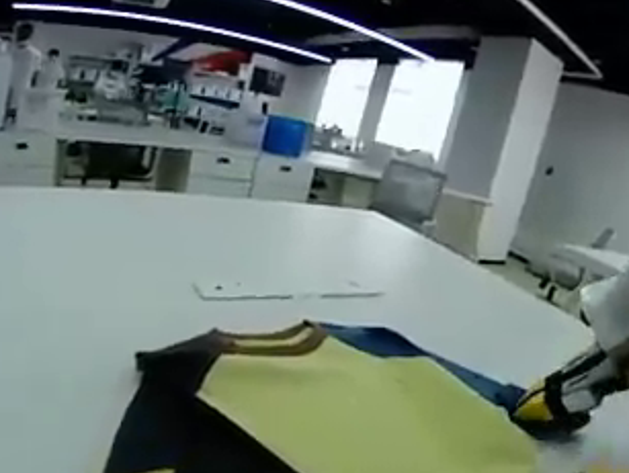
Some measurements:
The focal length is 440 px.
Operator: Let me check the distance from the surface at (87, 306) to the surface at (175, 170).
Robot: 235 cm
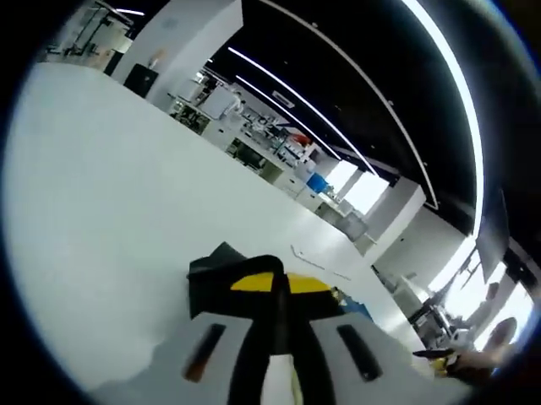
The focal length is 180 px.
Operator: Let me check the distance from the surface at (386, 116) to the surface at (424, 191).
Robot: 263 cm
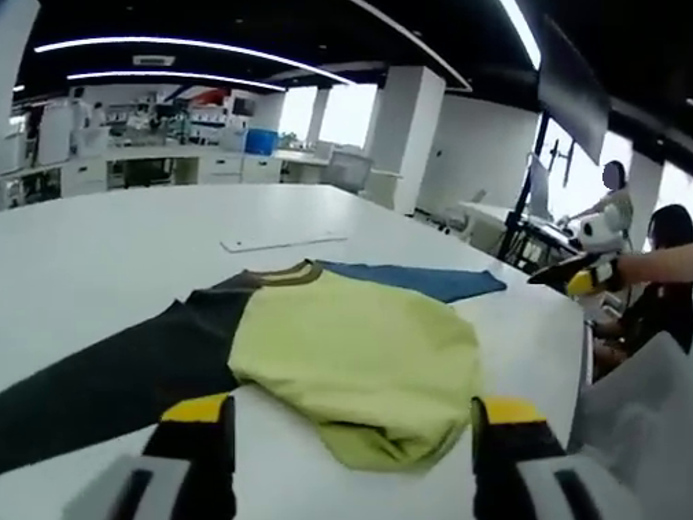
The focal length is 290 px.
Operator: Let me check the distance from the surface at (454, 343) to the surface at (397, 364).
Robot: 9 cm
